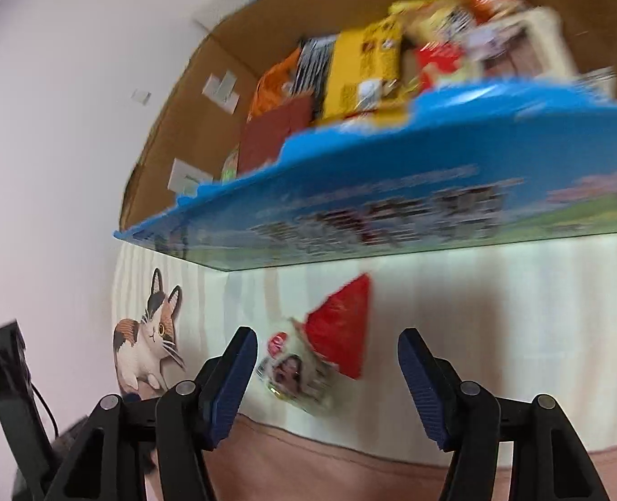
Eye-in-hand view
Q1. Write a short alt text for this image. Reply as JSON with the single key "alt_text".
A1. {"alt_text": "Two open gripper fingers near a small wrapped item with a red end, in front of a blue-sided cardboard box of packaged snacks."}

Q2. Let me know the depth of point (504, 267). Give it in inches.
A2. Looking through the camera, point (504, 267) is about 4.8 inches away.

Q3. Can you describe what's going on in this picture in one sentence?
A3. A gripper with two dark fingers is held open near a small, shiny wrapped item on a light striped surface with a cat picture, beside an open cardboard box full of colourful packets.

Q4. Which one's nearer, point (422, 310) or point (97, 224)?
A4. Checking point (422, 310) against point (97, 224), the one with less depth is point (422, 310).

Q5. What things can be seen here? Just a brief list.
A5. Cardboard box, colourful packets, small wrapped item, cat picture, gripper fingers

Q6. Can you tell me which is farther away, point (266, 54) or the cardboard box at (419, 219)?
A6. Ranking point (266, 54) and the cardboard box at (419, 219) by depth, the farther comes out as point (266, 54).

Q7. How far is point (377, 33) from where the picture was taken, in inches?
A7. Point (377, 33) sits 6.9 inches from the camera.

